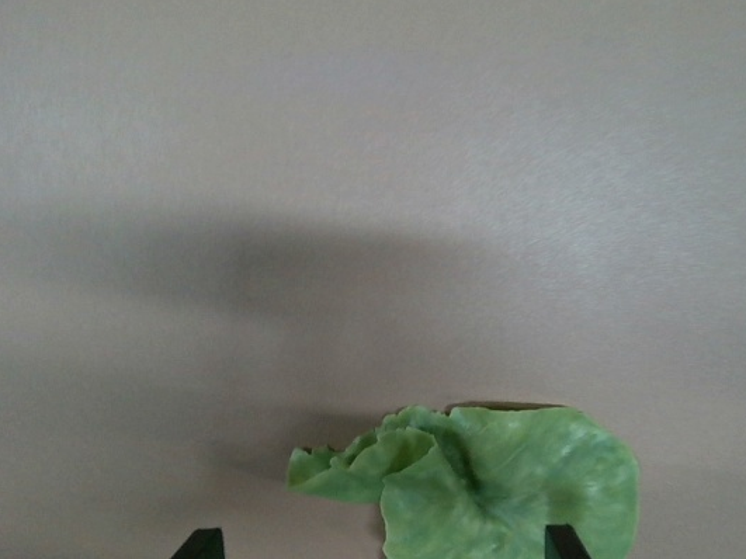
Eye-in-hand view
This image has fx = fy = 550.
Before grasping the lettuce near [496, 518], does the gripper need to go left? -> No
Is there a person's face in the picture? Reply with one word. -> No
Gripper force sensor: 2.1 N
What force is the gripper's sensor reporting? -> 2.1 N
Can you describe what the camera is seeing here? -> A green, leafy piece that looks like lettuce lies on a plain greyish-beige surface, near the bottom of the view. Two dark gripper tips poke in at the bottom edge, and soft shadows fall across the surface.
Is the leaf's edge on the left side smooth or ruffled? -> It is ruffled and folded on the left side.
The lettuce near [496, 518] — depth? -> ~22.8 cm
